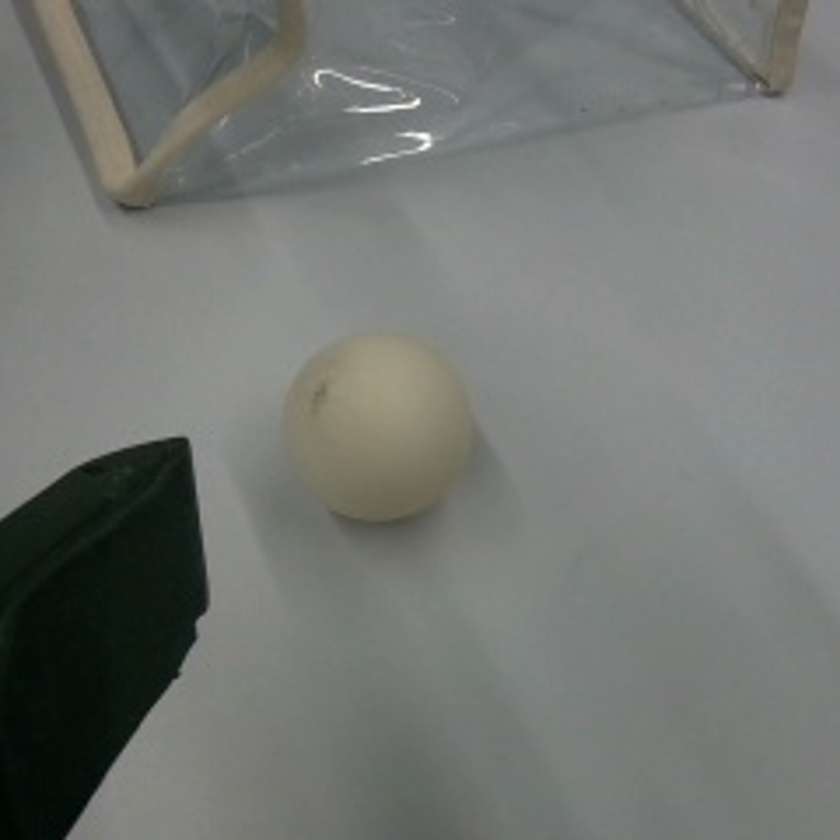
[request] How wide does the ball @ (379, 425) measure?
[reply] About 38 mm.
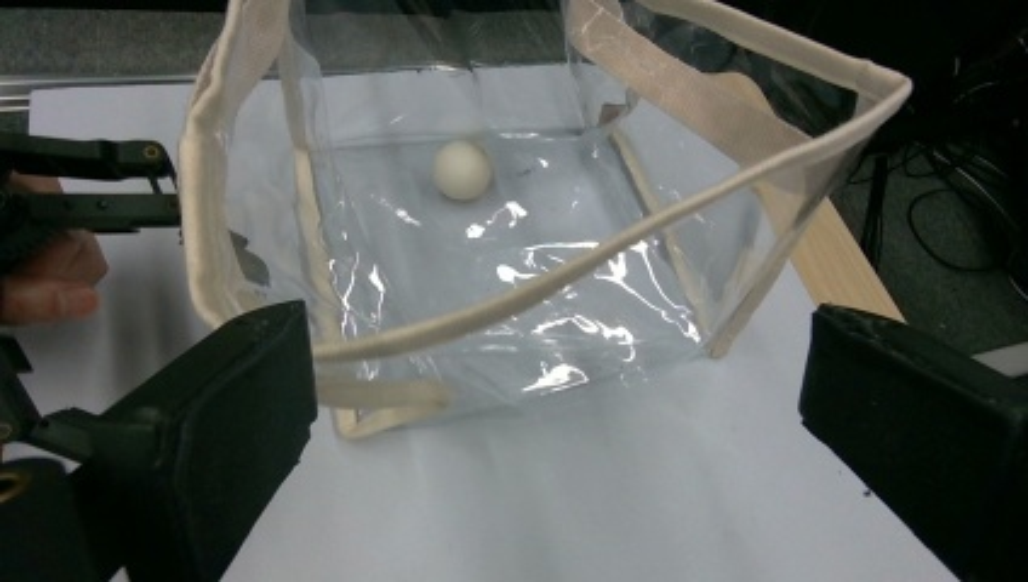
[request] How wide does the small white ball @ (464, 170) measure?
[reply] About 40 mm.
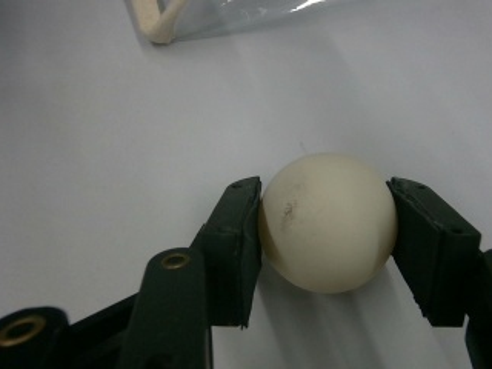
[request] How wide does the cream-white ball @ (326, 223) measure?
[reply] About 31 mm.
